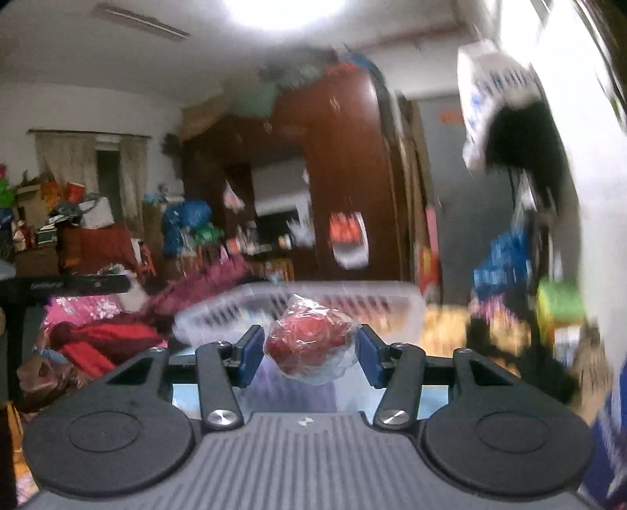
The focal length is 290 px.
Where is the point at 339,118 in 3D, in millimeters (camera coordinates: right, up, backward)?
(270, 1304, -2417)

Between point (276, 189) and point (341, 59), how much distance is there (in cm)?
172.7

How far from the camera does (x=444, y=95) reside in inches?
92.48

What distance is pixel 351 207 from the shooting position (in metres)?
2.53

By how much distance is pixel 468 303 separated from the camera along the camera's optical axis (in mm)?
2391

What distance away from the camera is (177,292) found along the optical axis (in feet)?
4.77

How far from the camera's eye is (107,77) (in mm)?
2545

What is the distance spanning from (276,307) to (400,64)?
3.19m

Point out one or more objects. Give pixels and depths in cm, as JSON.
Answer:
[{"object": "grey ribbed housing", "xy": [302, 463], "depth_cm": 4.7}]

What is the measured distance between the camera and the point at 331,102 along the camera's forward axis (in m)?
2.42

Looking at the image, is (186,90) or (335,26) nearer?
(335,26)

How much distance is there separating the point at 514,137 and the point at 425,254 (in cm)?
161.7

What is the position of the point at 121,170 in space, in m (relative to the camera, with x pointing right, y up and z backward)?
(-2.508, 1.232, -3.174)

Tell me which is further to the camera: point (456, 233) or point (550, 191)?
point (456, 233)

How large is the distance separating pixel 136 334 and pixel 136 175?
322.2 centimetres

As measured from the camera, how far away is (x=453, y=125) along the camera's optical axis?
2.21 meters

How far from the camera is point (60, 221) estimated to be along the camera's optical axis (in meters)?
2.15

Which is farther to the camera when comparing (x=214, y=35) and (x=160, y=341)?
(x=214, y=35)
